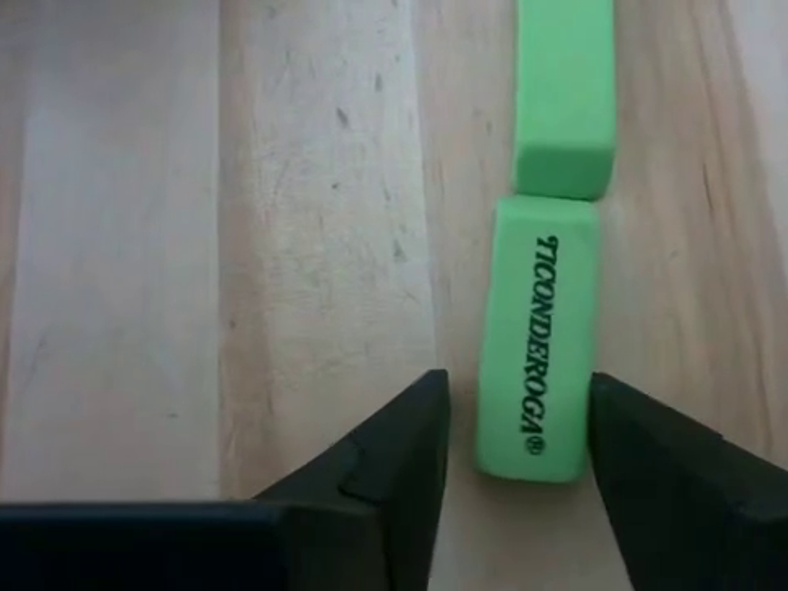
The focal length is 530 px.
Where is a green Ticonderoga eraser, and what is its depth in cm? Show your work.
Pixel: (536, 363)
Edge pixels: (527, 480), (549, 199)
Apparent size = sqrt((549 - 527)^2 + (480 - 199)^2) = 282 px
True size ≈ 5.6 cm
Distance from the camera = focal length * true size / apparent size = 530 * 5.6 / 282 = 10.5 cm
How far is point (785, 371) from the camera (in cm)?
11.4
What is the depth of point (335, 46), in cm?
12.4
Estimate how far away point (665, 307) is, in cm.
11.6
